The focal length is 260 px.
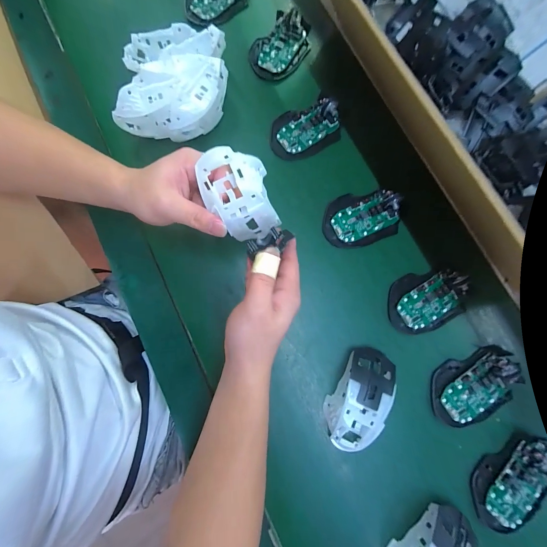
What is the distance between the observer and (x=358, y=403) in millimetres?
289

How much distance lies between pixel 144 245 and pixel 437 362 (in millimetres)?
403

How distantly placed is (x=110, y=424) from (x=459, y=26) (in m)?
0.643

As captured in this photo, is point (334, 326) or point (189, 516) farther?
point (334, 326)

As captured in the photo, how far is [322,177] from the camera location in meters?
0.378

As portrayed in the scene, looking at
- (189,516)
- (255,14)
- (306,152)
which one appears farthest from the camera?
(255,14)

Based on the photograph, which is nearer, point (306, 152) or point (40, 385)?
point (40, 385)

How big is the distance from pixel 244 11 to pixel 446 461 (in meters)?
0.697

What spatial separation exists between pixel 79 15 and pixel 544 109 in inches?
27.28

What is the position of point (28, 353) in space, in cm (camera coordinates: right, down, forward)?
(-21.7, 7.1, 23.4)

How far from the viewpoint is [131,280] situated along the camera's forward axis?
34.3 centimetres

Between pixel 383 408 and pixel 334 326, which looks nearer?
pixel 383 408

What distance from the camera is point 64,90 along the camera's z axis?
1.291 ft

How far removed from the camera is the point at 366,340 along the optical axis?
13.20 inches

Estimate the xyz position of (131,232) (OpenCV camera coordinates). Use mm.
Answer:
(-181, -52, 336)

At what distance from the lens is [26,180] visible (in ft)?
0.914

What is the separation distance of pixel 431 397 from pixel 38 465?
0.396 m

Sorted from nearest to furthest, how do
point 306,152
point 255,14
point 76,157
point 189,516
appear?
1. point 189,516
2. point 76,157
3. point 306,152
4. point 255,14

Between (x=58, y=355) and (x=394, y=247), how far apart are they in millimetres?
414

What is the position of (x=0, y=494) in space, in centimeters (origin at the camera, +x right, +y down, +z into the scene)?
(-18.3, 14.8, 17.7)

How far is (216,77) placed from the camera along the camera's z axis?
32.7 cm

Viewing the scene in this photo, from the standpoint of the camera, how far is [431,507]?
299 millimetres

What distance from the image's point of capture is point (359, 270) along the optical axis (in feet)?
1.162
